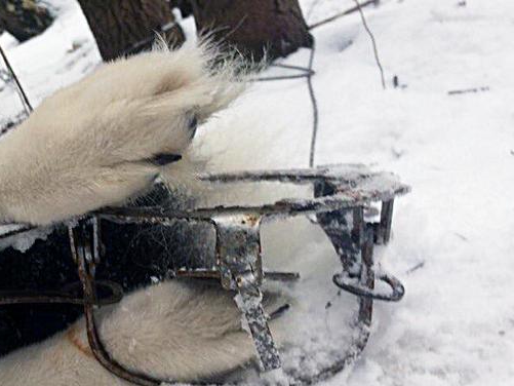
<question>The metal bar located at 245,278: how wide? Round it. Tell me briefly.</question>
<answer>About 1 in, judging by the image.</answer>
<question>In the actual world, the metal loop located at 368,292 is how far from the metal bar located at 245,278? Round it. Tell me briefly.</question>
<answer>Around 3 in, point to point.</answer>
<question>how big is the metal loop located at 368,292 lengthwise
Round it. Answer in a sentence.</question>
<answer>It's 2 in long.</answer>
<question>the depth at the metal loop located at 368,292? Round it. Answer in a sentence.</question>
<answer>It's roughly 23 in from the lens.</answer>
